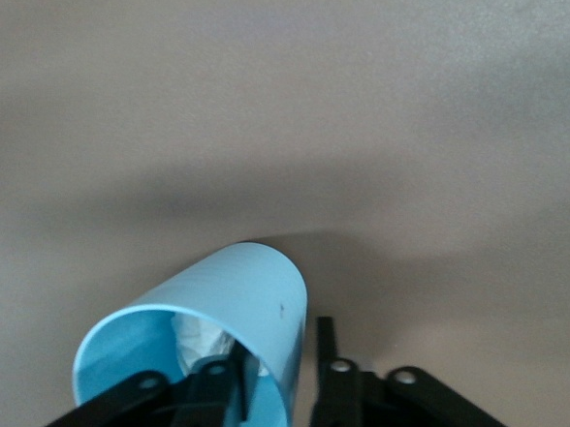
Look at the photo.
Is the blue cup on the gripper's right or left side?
left
